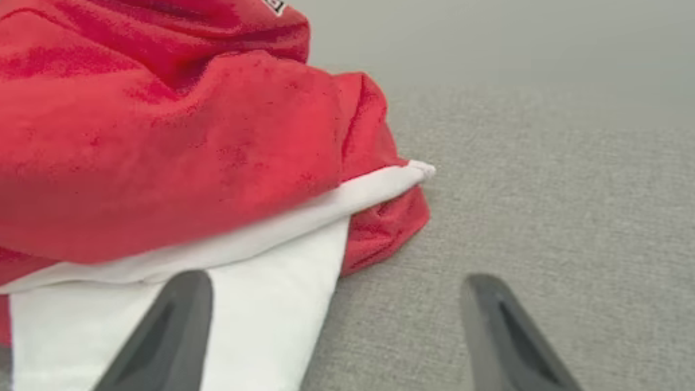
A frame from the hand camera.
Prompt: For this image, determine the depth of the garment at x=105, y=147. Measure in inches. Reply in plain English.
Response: 7.2 in from the camera.

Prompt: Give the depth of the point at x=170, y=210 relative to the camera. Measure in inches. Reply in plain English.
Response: About 7.7 in from the camera.

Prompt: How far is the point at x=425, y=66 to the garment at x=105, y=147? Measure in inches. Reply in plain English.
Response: Approximately 24.0 in.

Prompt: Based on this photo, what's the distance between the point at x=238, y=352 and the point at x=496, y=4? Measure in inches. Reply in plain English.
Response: Close to 23.3 in.

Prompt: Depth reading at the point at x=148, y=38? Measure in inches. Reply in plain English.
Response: 8.9 in.

